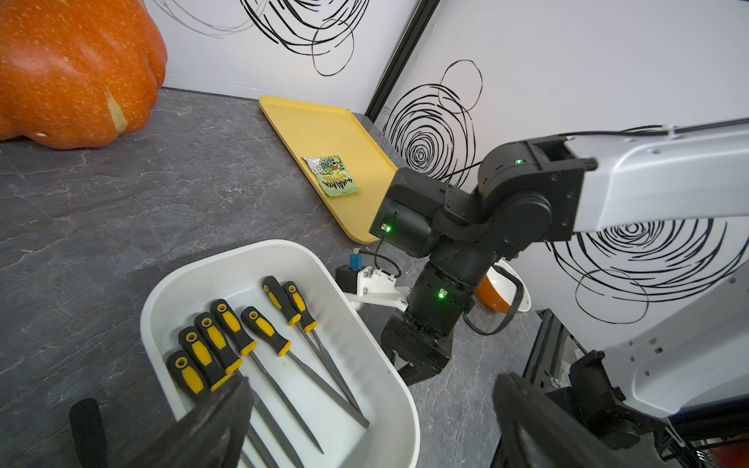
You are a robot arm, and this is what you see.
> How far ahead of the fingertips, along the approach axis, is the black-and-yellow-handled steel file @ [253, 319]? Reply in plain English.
The forward distance from the fingertips along the tool axis to the black-and-yellow-handled steel file @ [253, 319] is 15 centimetres.
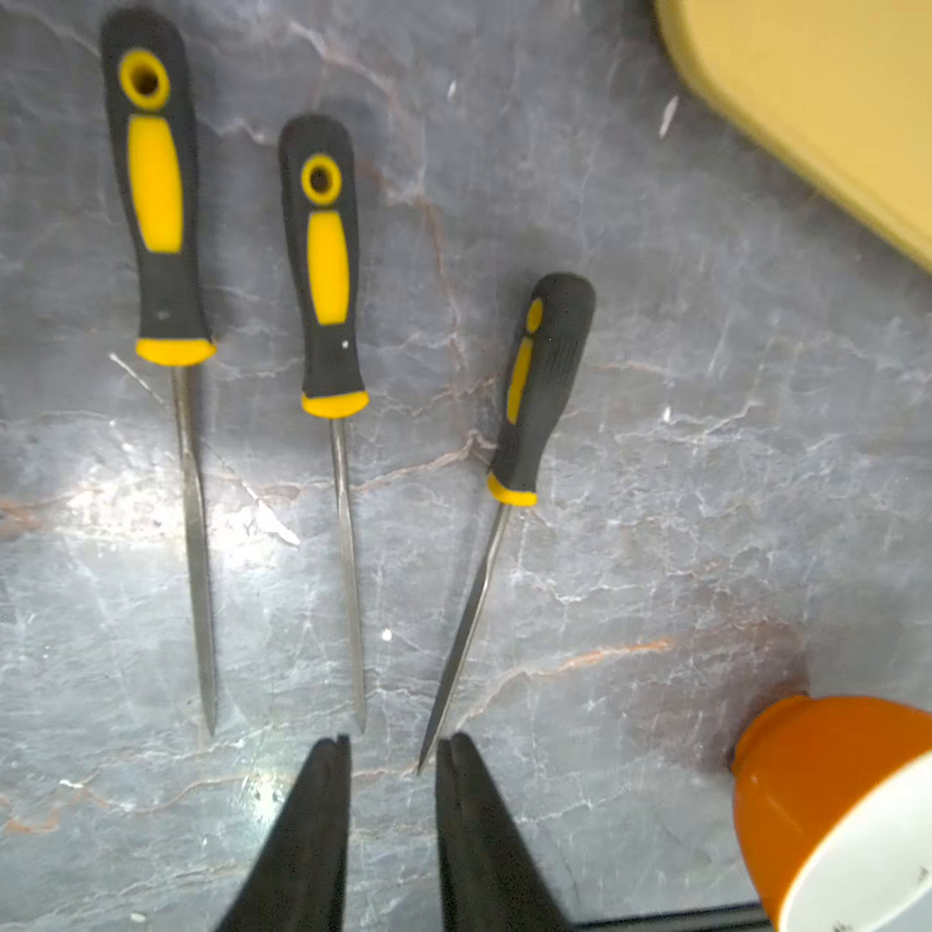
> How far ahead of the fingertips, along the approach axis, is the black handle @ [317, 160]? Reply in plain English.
The forward distance from the fingertips along the tool axis to the black handle @ [317, 160] is 6 centimetres.
